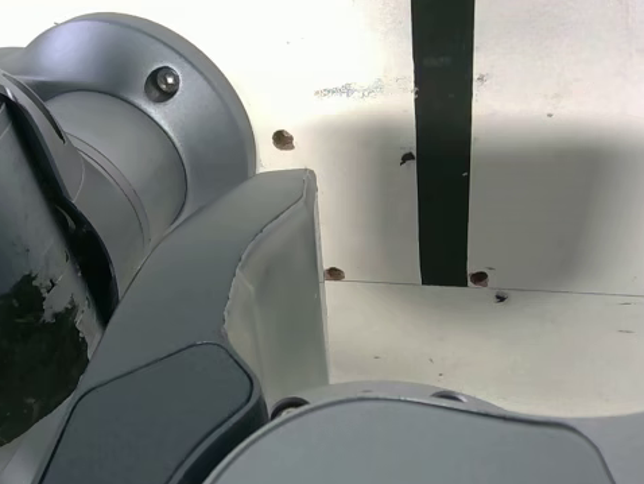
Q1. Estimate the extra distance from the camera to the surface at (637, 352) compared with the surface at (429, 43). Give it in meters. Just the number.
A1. 0.062

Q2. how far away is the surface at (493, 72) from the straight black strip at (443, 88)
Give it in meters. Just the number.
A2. 0.017

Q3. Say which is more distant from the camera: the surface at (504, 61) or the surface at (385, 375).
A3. surface at (385, 375)

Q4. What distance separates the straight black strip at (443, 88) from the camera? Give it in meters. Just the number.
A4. 0.184

